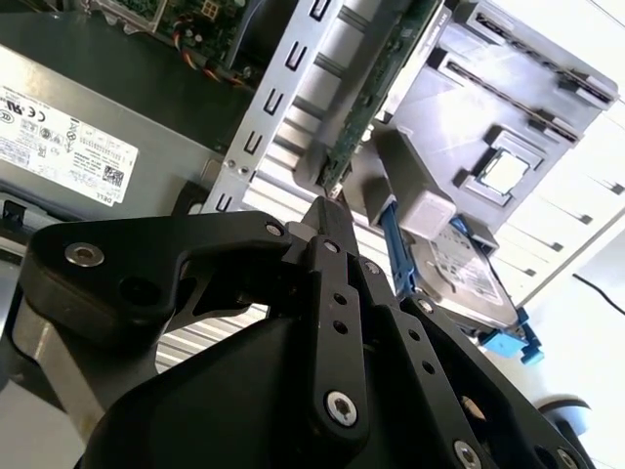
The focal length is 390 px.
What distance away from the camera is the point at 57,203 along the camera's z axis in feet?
0.730

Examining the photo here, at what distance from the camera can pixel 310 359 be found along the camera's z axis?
7.0cm

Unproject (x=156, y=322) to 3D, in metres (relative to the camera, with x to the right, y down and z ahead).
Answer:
(-0.027, 0.016, 0.067)

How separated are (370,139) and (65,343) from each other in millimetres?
320

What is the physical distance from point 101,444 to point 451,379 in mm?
83

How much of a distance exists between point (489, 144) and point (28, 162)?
13.56 inches

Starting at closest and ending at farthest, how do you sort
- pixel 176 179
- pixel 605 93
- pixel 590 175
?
pixel 176 179 → pixel 605 93 → pixel 590 175

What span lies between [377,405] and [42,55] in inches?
8.80

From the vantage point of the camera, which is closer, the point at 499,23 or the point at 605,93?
the point at 499,23

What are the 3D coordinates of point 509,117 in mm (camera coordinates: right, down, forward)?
(175, -102, 338)

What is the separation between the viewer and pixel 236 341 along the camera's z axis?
2.99 inches

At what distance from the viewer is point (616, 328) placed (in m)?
1.583

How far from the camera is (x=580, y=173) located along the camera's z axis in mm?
373

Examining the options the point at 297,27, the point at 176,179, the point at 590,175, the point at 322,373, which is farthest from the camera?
the point at 590,175

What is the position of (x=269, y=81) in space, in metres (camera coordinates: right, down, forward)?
(-0.019, -0.067, 0.171)

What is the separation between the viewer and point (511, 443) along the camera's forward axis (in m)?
0.079

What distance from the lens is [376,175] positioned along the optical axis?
1.215 feet

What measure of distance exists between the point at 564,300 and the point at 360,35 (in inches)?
62.15

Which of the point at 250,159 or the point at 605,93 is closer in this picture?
the point at 250,159

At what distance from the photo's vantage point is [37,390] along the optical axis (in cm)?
7.6

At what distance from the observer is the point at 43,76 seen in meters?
0.186
